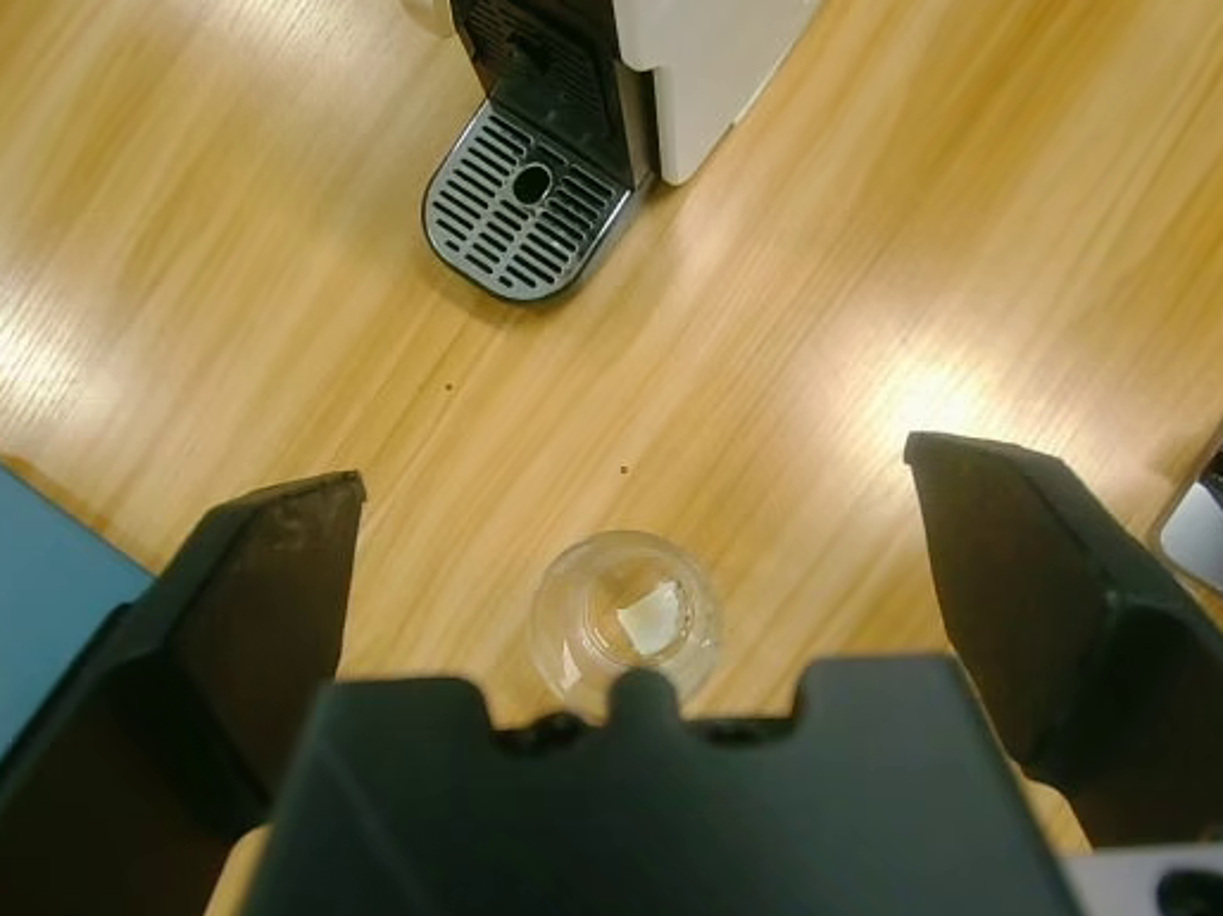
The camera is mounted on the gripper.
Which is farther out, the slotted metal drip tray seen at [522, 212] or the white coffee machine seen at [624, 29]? the slotted metal drip tray
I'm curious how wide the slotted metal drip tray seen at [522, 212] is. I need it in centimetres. ~8.3 cm
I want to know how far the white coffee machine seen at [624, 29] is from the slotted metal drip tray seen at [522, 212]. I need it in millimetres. ~116 mm
